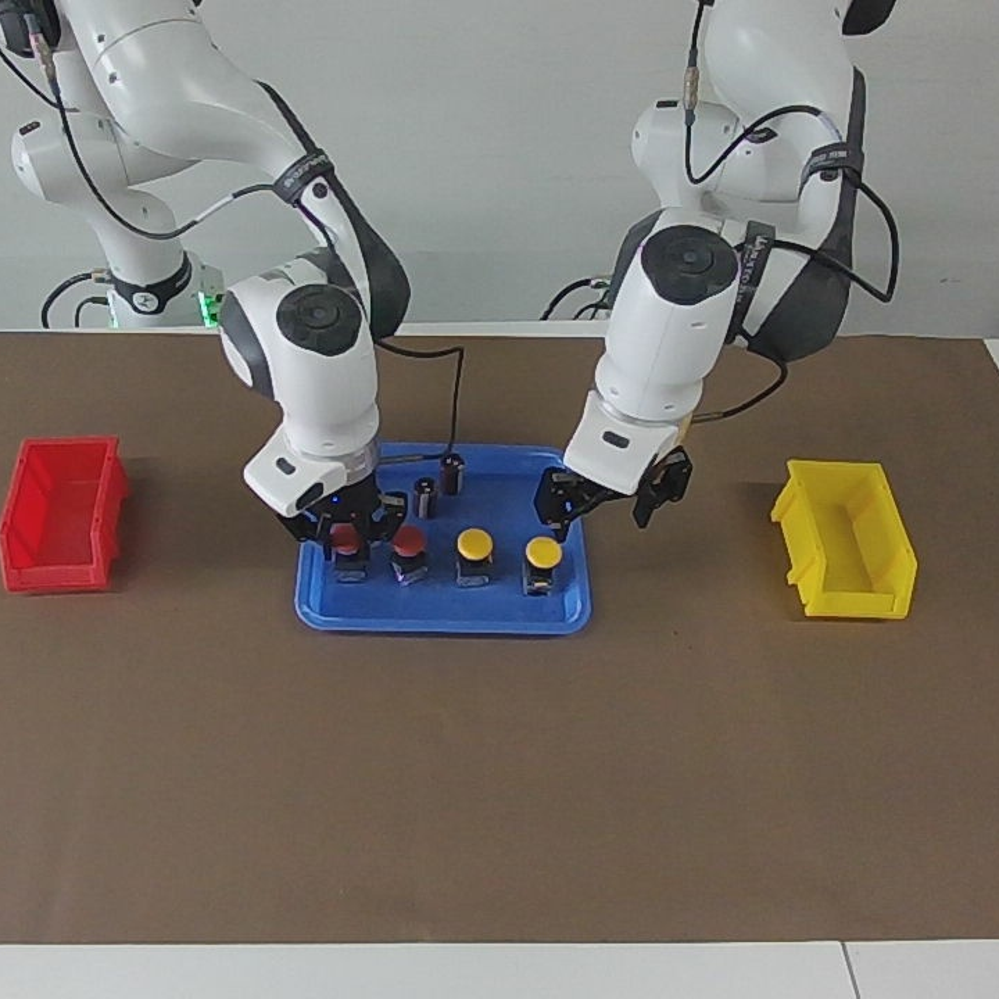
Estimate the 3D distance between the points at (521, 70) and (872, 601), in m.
1.132
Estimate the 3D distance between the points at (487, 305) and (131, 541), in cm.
124.1
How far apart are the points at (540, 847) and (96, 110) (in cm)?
95.9
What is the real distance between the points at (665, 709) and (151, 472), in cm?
68.3
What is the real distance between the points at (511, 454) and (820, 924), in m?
0.601
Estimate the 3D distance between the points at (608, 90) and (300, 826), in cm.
141.5
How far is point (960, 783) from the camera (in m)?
0.880
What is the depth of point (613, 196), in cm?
178.4
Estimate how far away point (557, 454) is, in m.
1.092
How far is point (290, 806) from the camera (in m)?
0.855
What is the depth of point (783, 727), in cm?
90.4
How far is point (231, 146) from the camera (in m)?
0.768
